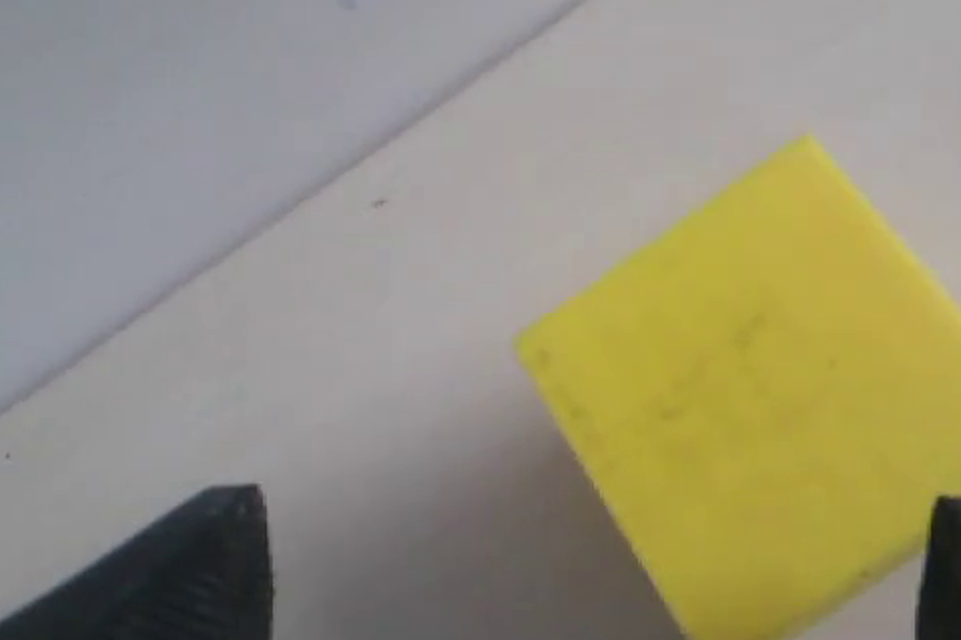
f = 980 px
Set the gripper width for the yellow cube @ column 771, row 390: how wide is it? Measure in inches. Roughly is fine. 2 in
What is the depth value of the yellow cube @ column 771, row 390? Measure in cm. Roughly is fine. 15 cm
